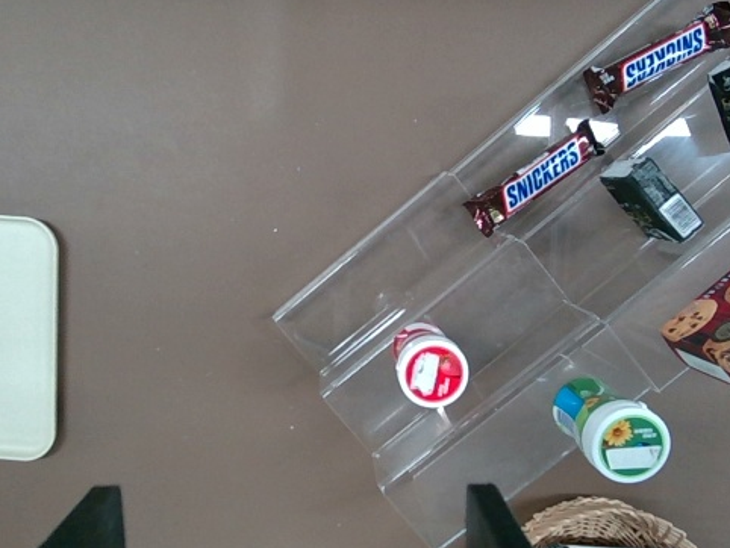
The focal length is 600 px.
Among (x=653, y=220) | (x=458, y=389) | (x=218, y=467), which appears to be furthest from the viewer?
(x=218, y=467)

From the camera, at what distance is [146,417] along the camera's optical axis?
62.2 cm

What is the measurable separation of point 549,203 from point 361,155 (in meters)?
0.19

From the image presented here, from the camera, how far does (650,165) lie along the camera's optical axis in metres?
0.50

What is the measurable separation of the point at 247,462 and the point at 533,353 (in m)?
0.32

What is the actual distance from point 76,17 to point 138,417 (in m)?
0.41

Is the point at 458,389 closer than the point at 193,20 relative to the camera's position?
Yes

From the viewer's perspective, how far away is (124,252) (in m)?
0.60

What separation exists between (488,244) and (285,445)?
295mm

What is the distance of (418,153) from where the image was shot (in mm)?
597

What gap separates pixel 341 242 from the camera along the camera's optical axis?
60.5 cm

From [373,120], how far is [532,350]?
0.910 ft

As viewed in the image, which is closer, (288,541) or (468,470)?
(468,470)

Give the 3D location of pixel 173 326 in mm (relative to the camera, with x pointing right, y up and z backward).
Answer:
(-198, -54, -611)

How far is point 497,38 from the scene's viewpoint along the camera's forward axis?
23.08 inches

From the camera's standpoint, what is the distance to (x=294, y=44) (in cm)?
58.1

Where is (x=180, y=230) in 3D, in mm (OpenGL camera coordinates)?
(-186, 44, -601)

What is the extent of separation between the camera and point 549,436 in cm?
52.9

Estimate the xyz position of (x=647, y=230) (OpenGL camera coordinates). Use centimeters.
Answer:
(25.9, 4.0, -56.9)

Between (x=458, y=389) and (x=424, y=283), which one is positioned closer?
(x=458, y=389)

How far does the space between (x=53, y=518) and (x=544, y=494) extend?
52.5cm

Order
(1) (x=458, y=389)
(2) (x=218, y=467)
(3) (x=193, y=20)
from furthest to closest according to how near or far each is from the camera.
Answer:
(2) (x=218, y=467) → (3) (x=193, y=20) → (1) (x=458, y=389)

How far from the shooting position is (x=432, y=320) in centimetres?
60.6
